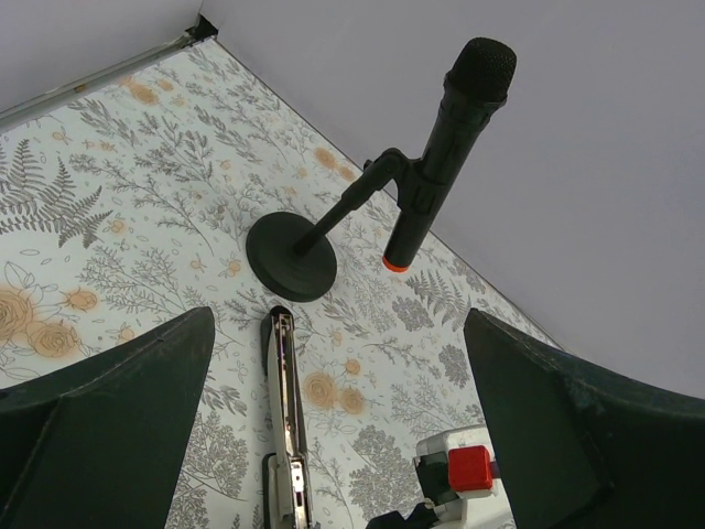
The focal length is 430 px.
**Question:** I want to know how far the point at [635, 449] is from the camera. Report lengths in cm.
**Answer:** 6.4 cm

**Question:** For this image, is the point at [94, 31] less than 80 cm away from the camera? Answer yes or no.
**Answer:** yes

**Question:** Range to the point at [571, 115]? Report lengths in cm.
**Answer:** 56.8 cm

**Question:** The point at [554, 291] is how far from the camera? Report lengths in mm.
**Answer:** 750 mm

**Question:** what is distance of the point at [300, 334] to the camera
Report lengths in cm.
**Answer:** 46.3 cm

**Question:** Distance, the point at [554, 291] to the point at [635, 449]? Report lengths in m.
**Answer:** 0.759 m

